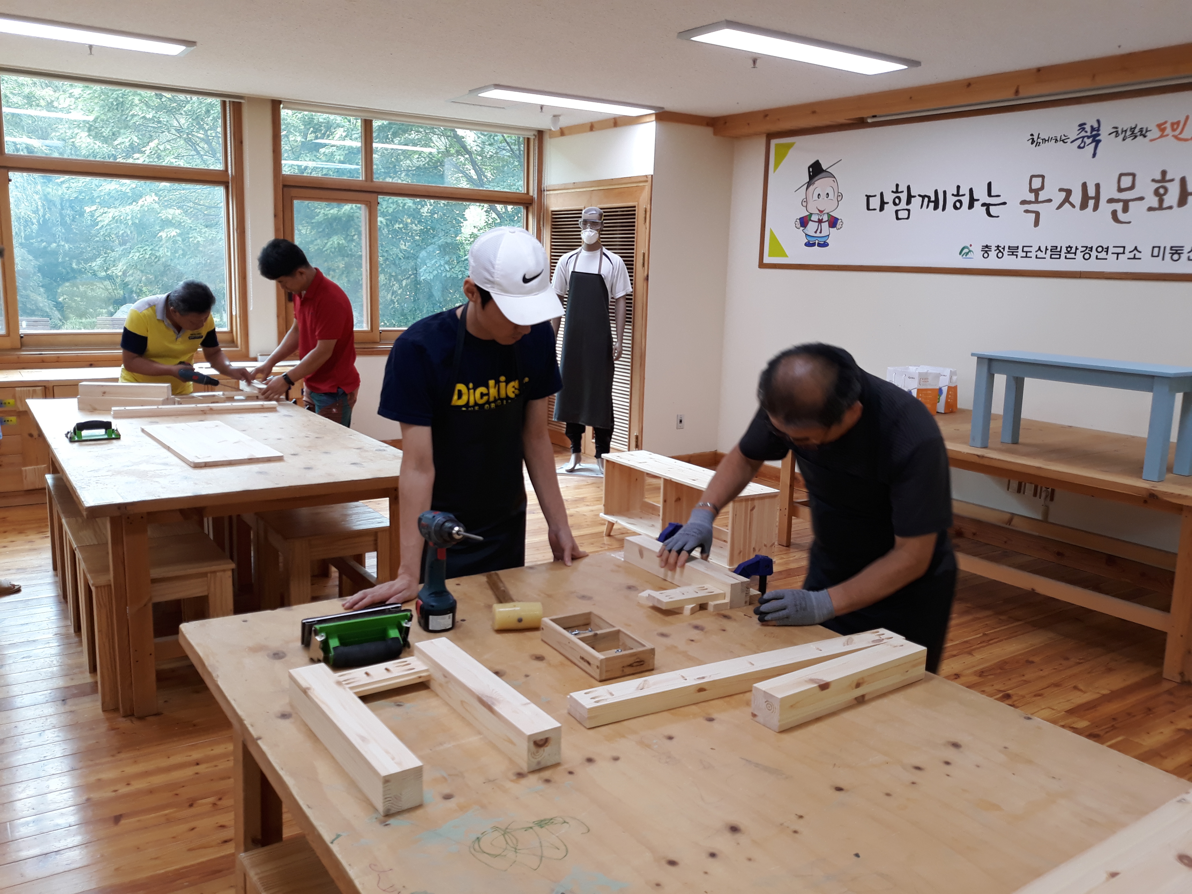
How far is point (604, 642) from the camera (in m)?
1.83
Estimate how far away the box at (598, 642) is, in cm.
185.3
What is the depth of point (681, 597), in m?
2.12
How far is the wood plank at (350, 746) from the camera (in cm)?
145.2
